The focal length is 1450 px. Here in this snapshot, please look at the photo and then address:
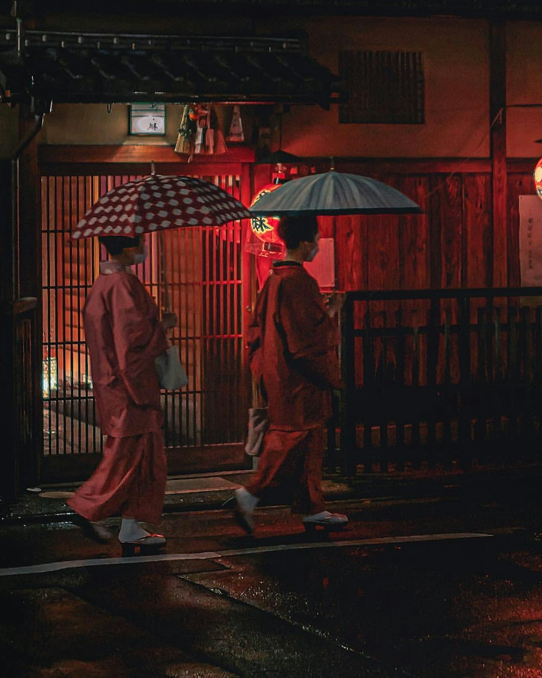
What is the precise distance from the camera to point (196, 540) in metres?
10.8

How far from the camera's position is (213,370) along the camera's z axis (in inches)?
572

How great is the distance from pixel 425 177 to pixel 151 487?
20.4ft

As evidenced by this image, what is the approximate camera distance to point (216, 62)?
13.7 metres

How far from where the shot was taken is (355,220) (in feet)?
49.4

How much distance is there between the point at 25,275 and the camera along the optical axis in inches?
543

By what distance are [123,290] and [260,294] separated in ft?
4.26

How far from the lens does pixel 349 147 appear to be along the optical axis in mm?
14940

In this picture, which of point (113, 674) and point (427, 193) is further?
point (427, 193)

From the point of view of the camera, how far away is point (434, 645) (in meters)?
7.79

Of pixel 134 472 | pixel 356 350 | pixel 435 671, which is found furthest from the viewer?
pixel 356 350

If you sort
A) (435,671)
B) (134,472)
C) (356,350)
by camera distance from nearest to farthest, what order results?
(435,671) → (134,472) → (356,350)

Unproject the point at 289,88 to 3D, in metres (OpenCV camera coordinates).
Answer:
(0.17, -2.33, 13.44)

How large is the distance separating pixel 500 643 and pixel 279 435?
11.1 feet

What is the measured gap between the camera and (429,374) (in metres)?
13.3

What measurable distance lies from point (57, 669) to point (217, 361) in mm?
7288

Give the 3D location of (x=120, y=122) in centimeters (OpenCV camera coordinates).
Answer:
(-145, -208, 1393)

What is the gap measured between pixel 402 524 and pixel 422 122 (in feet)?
17.9

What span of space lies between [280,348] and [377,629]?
321cm

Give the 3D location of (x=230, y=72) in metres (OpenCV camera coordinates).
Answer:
(-0.38, -2.49, 13.55)

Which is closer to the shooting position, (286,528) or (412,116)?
(286,528)

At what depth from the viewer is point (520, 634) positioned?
26.2 ft

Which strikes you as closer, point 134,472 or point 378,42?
point 134,472
